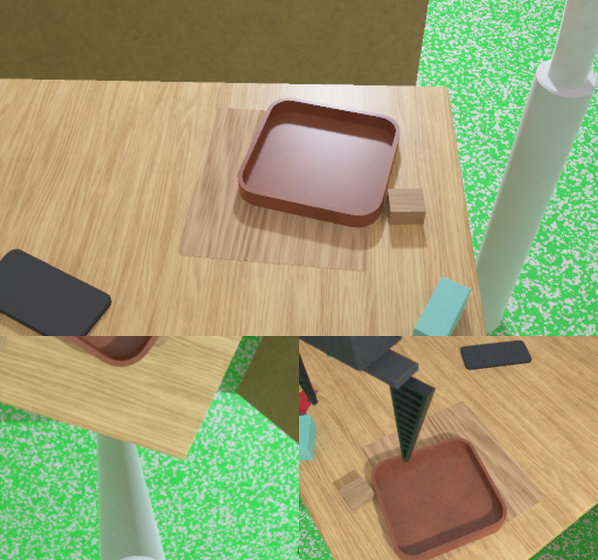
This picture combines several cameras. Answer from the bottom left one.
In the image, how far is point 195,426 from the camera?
0.449 m

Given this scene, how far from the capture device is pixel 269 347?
1075 millimetres

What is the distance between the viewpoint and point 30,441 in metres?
1.155

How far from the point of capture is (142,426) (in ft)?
1.442

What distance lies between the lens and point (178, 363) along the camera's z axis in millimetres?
415

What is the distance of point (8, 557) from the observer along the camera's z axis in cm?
132.1

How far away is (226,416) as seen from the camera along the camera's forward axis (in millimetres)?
1212

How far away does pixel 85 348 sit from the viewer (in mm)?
369
